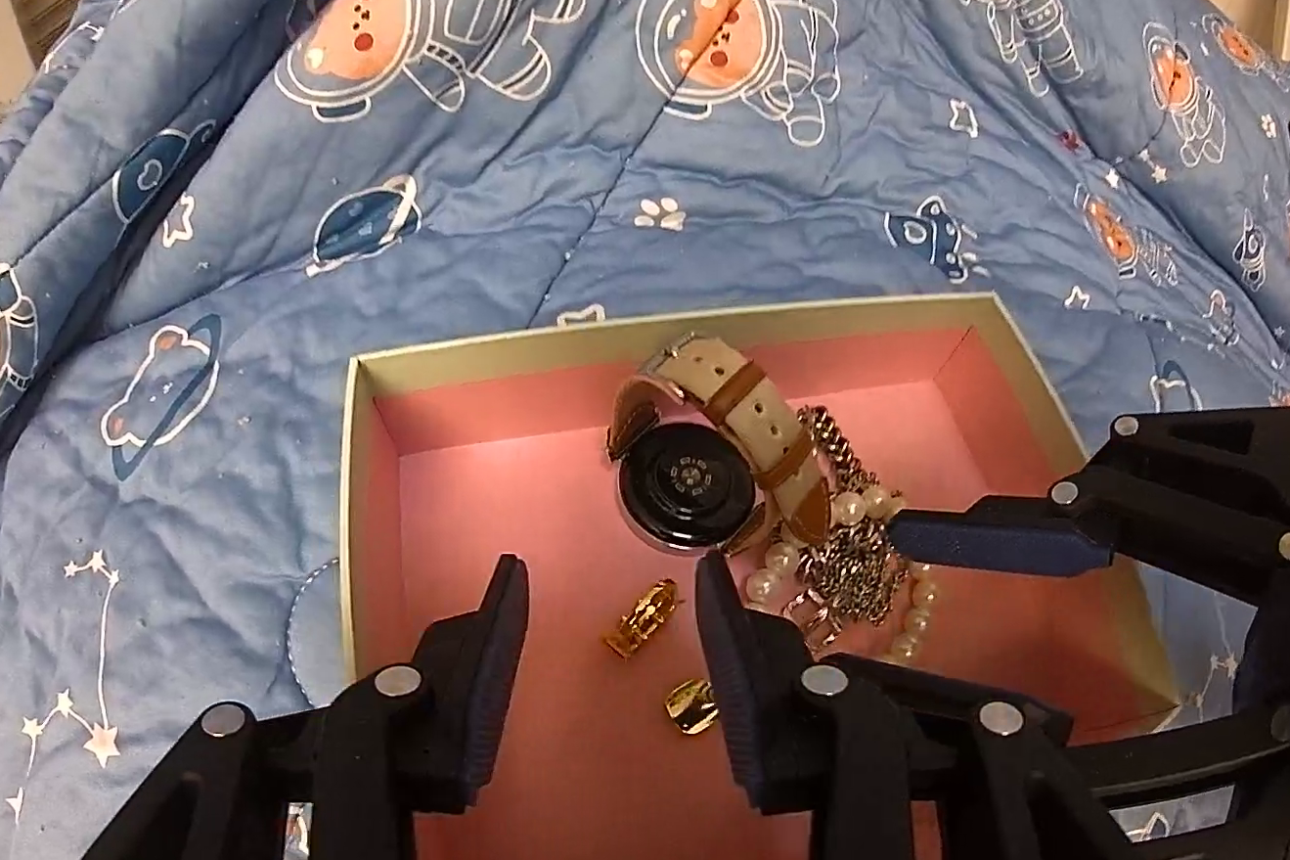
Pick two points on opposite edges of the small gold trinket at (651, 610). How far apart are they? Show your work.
Physical size: about 2.5 cm
Opposite edges: (615, 651), (675, 583)
Apparent size = sqrt((675 - 615)^2 + (651 - 583)^2) = 91 px
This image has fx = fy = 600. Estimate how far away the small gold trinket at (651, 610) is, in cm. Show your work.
Depth = focal length * physical size / apparent size = 600 * 2.5 / 91 = 16.5 cm
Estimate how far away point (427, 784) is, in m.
0.063
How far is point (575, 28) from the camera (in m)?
0.195
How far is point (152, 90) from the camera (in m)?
0.143
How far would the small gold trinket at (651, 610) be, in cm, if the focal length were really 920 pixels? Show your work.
Depth = focal length * physical size / apparent size = 920 * 2.5 / 91 = 25.3 cm
